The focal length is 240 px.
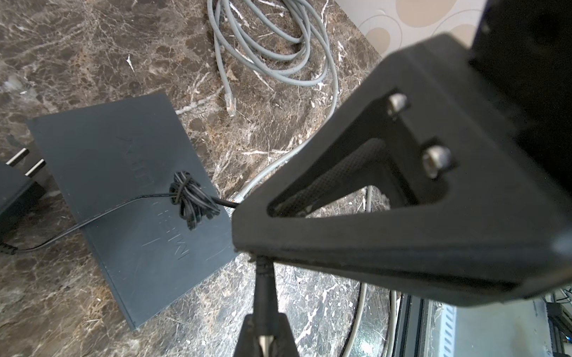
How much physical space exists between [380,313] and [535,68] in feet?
1.073

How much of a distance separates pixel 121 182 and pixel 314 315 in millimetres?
231

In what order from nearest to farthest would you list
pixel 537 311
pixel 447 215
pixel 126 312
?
pixel 447 215 → pixel 126 312 → pixel 537 311

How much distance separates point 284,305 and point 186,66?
270 mm

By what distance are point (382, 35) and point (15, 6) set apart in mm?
605

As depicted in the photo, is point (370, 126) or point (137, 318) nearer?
point (370, 126)

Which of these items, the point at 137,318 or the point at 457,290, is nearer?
the point at 457,290

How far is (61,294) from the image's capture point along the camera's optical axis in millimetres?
152

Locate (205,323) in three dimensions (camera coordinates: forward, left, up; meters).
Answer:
(0.199, 0.072, -0.121)

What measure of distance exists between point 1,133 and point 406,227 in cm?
26.6

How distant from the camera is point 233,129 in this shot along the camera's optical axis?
10.83 inches

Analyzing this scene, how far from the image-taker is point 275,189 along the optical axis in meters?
0.086

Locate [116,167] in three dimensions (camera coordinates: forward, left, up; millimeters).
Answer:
(174, 133, 8)

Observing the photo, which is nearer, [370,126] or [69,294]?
[370,126]

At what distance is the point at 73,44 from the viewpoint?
205mm

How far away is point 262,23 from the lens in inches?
14.09

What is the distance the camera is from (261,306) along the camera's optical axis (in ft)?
0.255

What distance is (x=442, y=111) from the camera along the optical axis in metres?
0.066

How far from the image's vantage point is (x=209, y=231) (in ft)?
0.659

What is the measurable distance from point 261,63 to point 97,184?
21.8 centimetres

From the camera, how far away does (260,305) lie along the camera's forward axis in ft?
0.255

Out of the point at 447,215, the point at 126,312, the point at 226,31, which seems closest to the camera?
the point at 447,215

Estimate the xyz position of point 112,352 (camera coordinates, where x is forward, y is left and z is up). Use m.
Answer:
(0.159, 0.129, -0.121)
